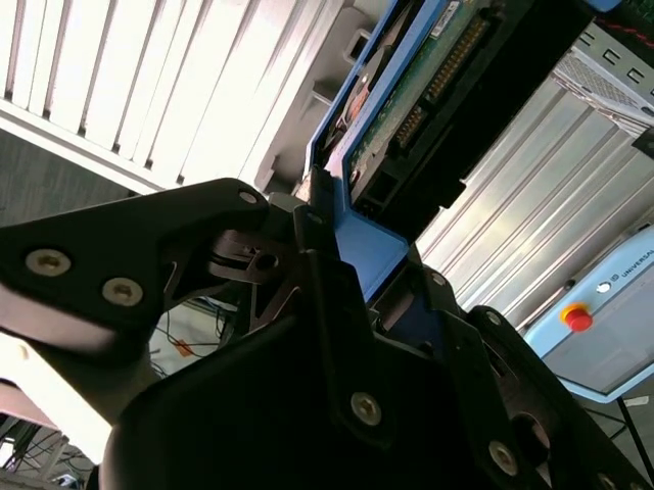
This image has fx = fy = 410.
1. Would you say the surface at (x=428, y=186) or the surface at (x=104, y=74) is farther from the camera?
the surface at (x=104, y=74)
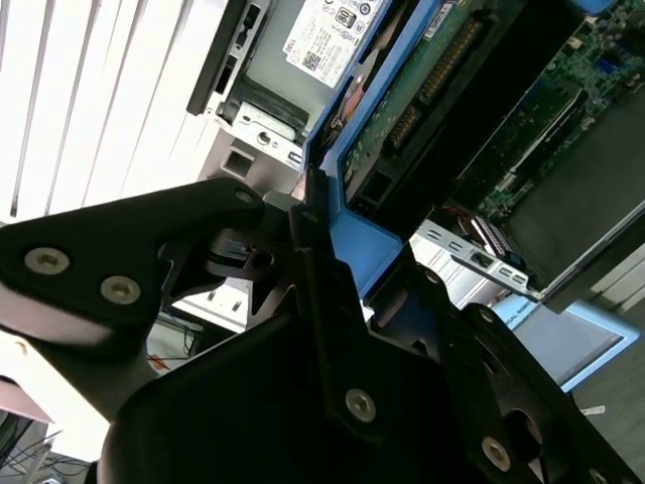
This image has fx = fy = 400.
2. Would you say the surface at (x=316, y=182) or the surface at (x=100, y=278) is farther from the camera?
the surface at (x=316, y=182)
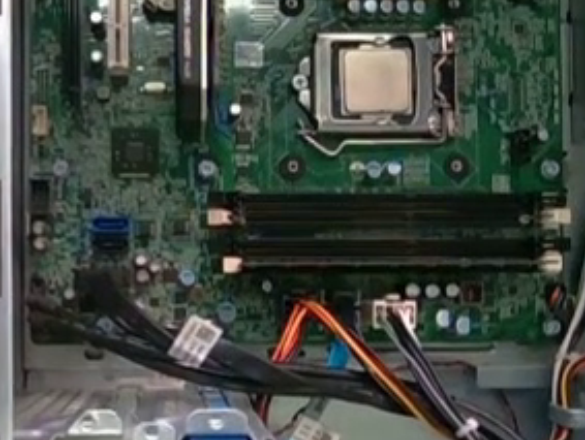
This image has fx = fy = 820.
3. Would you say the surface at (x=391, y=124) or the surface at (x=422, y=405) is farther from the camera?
the surface at (x=391, y=124)
